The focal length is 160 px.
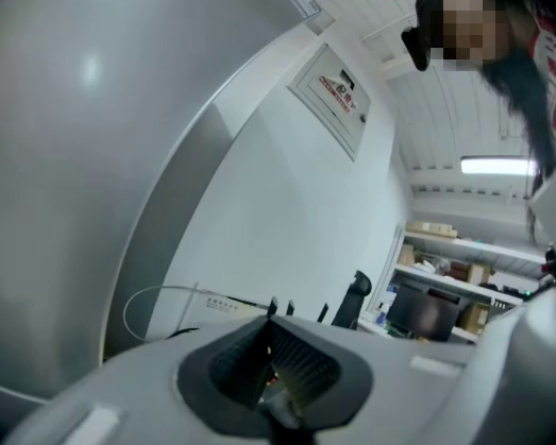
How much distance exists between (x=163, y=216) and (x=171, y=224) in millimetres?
42

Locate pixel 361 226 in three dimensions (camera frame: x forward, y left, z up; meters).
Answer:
(0.804, -0.440, -0.017)

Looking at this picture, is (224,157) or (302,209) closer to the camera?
(224,157)

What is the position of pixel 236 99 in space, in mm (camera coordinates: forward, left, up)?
(589, 163, 535)

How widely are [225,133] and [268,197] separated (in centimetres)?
33.8

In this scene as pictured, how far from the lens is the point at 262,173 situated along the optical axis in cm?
47.9

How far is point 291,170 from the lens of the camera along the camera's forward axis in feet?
1.755

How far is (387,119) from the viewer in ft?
3.162

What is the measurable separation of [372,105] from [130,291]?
1.540 meters

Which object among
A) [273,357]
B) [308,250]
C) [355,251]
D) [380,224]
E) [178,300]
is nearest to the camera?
[273,357]

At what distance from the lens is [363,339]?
0.065 meters

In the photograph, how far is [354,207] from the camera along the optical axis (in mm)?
751

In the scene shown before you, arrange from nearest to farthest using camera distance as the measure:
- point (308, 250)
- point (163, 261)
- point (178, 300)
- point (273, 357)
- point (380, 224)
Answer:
point (273, 357) < point (178, 300) < point (163, 261) < point (308, 250) < point (380, 224)

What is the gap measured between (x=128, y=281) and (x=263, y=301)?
0.492 m

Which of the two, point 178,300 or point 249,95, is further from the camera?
point 249,95

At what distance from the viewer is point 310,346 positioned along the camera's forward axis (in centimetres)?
6.2

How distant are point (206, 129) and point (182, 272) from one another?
1.719ft

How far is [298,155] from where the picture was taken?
0.543m

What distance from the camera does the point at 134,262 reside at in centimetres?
41.1

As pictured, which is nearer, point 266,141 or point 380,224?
point 266,141

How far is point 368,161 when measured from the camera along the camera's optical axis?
0.798 metres

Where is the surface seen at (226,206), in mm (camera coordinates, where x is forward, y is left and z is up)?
(432, 141, 46)

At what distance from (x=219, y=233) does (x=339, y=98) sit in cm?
79.8
